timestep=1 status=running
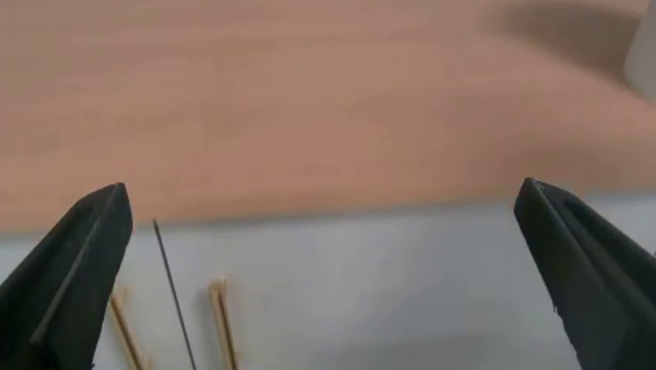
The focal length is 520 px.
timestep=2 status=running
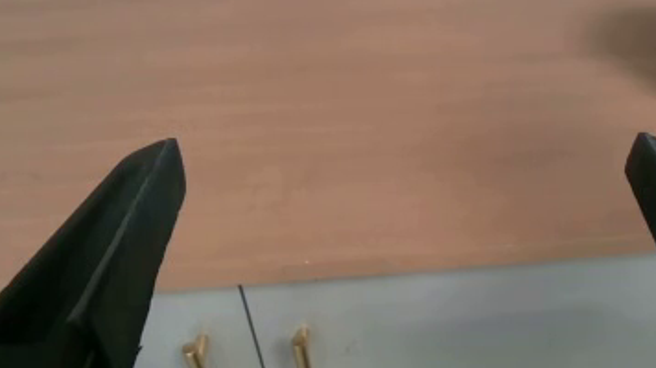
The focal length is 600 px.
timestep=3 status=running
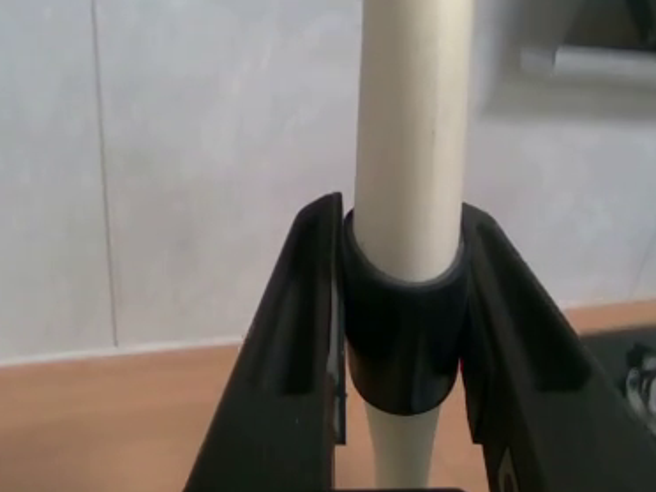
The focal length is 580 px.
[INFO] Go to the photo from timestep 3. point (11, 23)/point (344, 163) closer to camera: point (11, 23)
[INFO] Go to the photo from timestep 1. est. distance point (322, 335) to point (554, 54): 35.3 cm
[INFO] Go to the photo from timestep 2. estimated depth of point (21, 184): 50.3 cm
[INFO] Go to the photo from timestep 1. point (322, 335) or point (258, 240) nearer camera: point (258, 240)
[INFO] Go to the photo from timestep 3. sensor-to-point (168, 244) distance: 66.9 cm
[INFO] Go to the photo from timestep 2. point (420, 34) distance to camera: 65.0 cm
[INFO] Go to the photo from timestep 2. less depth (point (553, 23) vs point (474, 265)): point (474, 265)
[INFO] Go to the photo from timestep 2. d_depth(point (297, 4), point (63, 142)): 18.7 cm
